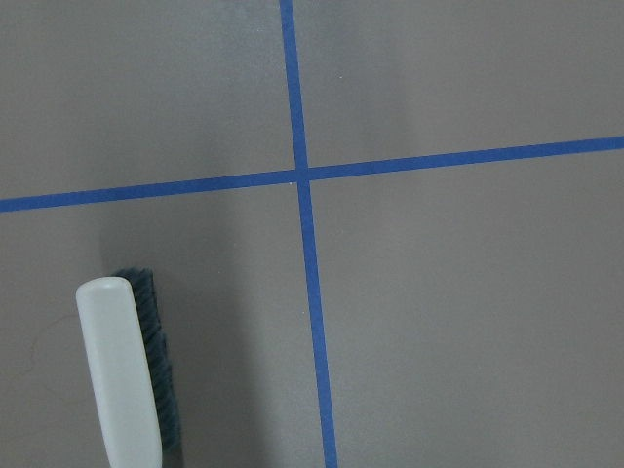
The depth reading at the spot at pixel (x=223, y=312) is 358mm.
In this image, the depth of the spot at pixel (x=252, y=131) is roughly 356mm.
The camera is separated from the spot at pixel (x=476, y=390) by 362mm.
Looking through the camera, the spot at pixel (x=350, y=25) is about 356mm away.
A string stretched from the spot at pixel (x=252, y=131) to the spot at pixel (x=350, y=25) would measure 114mm.
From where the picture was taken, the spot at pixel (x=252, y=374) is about 359mm away.
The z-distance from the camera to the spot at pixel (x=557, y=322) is 362mm.
